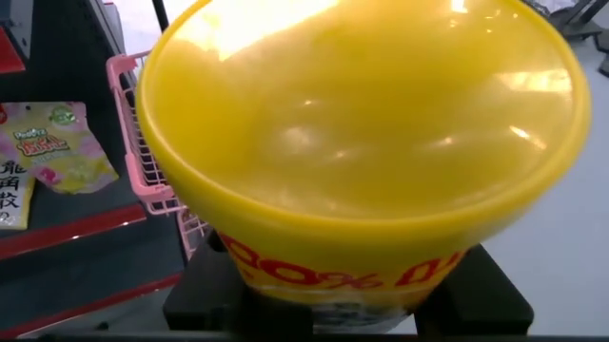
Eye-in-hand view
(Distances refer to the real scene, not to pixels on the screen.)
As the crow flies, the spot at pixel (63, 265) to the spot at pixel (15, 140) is 58cm.
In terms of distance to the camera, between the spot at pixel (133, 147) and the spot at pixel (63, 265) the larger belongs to the spot at pixel (63, 265).
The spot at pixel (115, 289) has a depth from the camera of 94cm.
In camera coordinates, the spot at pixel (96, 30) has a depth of 60cm.
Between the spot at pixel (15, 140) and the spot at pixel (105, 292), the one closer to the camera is the spot at pixel (15, 140).
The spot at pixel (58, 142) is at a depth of 55cm.
